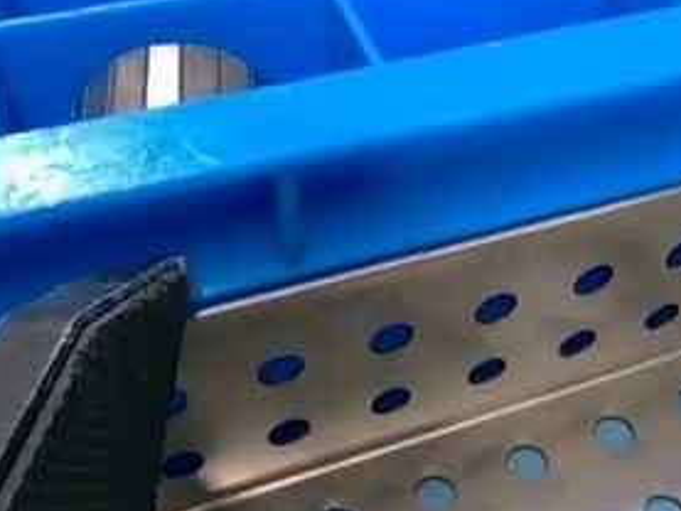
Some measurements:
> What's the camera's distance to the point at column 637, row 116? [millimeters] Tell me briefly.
126 mm, roughly.
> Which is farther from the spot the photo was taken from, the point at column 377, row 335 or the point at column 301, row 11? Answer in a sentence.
It would be the point at column 301, row 11.
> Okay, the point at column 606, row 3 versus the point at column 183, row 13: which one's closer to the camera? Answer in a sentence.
The point at column 183, row 13 is closer to the camera.
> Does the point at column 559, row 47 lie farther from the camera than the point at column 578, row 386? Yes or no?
no
